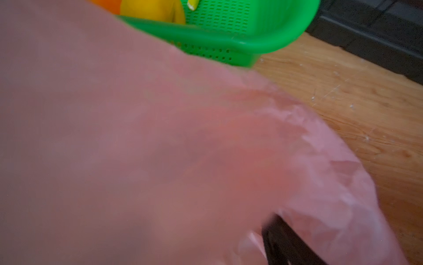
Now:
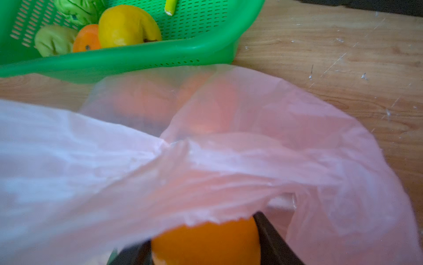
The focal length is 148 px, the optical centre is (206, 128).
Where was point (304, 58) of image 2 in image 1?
[309, 81]
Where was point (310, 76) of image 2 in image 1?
[313, 97]
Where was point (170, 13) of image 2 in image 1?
[193, 7]
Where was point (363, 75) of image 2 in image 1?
[351, 105]
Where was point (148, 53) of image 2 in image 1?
[197, 37]
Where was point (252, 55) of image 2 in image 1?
[266, 67]
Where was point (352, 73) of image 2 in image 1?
[344, 101]
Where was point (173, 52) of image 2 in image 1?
[224, 42]
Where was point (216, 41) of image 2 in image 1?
[268, 44]
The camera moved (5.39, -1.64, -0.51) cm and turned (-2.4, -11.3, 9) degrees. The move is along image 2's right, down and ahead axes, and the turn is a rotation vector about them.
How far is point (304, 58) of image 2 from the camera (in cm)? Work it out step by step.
Same point in image 1: (309, 81)
Lens distortion: small, but non-square pixels can throw off triangulation
Estimated depth ≈ 18.5 cm
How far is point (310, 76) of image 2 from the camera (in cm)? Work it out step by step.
Same point in image 1: (313, 97)
Lens distortion: small
With the camera's turn undone = (313, 97) rotated by (2.4, 11.3, -9) degrees = (359, 62)
Parallax in x = 359 − 310 = 49 px
Pixels from centre = 359 − 206 = 153 px
Depth = (focal length × move right − pixels from centre × move ahead) ÷ parallax = (148 × 5.39 − 153 × (-0.51)) ÷ 49 = (797.72 − (-78.03)) ÷ 49 = 875.75 ÷ 49 = 17.9 cm
